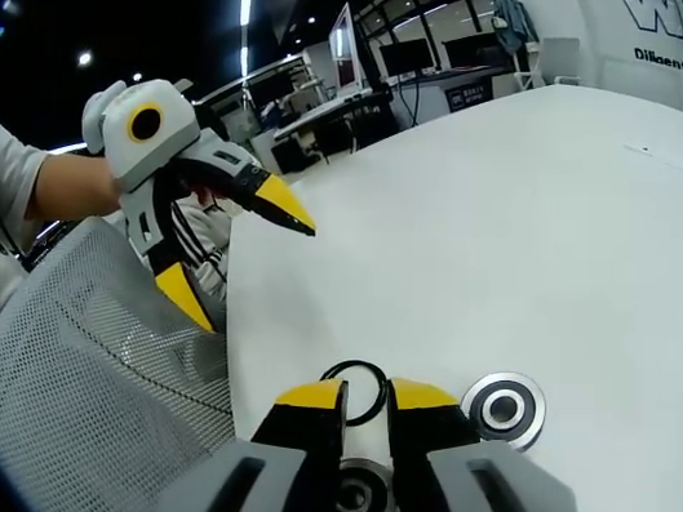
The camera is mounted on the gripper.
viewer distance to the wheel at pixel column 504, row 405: 92 millimeters
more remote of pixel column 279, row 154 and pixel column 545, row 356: pixel column 279, row 154
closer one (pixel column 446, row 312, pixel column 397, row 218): pixel column 446, row 312
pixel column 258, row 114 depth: 3216 millimeters
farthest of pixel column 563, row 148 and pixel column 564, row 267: pixel column 563, row 148
